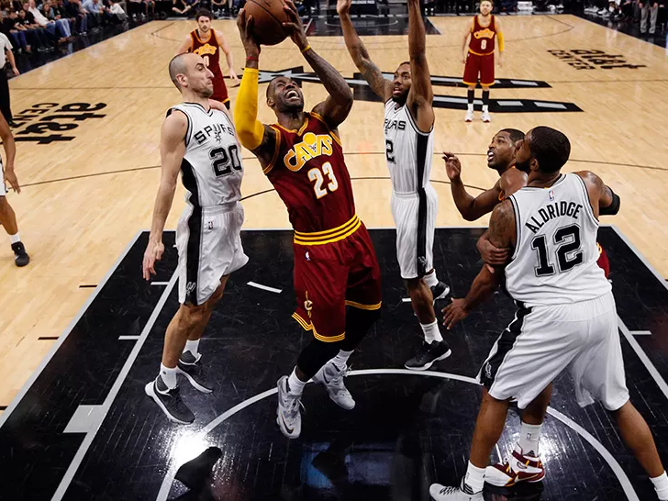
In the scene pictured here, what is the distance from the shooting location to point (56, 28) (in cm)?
2026

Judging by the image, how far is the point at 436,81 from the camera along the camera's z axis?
46.6 feet

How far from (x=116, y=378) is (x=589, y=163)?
6.79 metres

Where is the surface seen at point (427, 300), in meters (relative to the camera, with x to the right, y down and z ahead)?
(0.65, 0.35, 4.88)

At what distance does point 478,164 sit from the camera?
30.0 feet

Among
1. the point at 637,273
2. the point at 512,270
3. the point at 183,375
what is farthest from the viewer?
the point at 637,273

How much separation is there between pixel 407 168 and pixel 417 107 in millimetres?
502

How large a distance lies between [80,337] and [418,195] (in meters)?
2.78

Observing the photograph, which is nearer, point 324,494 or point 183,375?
point 324,494

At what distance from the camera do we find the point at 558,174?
323 cm

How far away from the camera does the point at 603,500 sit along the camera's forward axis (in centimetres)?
365

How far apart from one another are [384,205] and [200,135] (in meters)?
3.91

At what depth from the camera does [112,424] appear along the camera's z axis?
14.5 ft

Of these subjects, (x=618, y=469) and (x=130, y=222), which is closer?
(x=618, y=469)

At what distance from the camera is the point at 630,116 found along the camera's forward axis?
1145cm

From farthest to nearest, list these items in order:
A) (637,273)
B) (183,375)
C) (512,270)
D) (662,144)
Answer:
(662,144) > (637,273) > (183,375) > (512,270)

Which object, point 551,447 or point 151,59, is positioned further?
point 151,59

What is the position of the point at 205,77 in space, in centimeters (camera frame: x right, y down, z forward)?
(-78, -104, 425)

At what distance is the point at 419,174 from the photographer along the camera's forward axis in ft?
16.1

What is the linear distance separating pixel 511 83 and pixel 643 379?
10.3m

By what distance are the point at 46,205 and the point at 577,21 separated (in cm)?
2069

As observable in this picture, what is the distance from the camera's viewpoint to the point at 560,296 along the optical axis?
3.18m

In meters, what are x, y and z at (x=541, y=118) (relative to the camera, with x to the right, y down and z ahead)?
(3.40, -2.15, 11.31)
